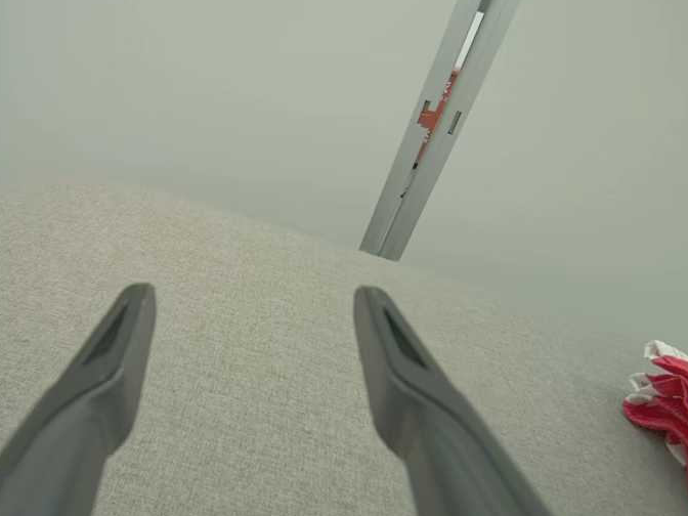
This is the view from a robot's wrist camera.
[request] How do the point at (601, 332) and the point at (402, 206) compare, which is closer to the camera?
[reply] point at (601, 332)
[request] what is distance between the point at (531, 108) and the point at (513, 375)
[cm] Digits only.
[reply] 53.6
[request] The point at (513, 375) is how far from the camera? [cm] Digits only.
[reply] 39.4
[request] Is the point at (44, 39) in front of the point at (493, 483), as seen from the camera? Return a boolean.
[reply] false
